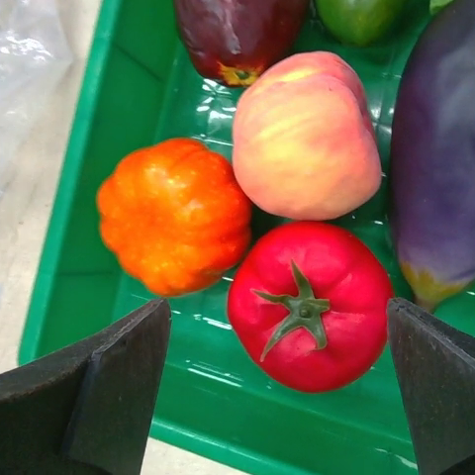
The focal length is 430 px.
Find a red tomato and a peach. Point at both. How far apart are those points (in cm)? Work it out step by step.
Red tomato: at (312, 286), depth ~ 18.7 cm
Peach: at (306, 162), depth ~ 18.1 cm
Difference in the image plane ~ 5.3 cm
Depth difference = 18.7 - 18.1 = 0.6 cm
Straight-line distance = sqrt(difference in the image plane**2 + depth difference**2) = sqrt(5.3**2 + 0.6**2) = 5.3 cm
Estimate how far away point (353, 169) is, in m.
0.18
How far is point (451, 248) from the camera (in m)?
0.19
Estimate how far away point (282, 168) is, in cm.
18.4
